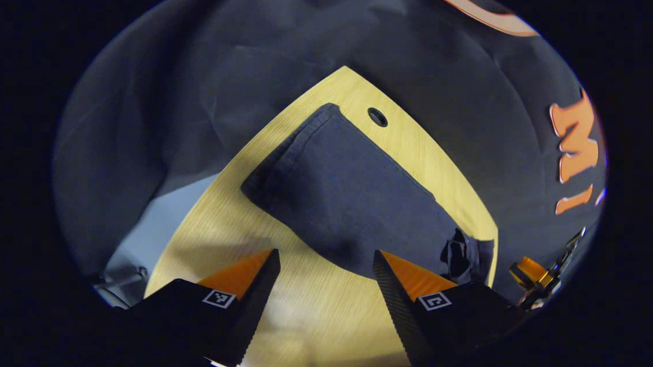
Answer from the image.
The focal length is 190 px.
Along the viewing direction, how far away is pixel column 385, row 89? 33.6 cm
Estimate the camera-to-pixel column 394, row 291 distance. 9.0 cm
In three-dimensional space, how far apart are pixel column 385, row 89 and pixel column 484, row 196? 51.9 cm
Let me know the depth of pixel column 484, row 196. 46.1 cm
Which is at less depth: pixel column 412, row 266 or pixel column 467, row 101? pixel column 412, row 266
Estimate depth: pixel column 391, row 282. 9.7 cm
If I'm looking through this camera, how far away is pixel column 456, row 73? 21.0 cm
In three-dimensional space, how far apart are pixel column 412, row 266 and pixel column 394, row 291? 3.0 cm
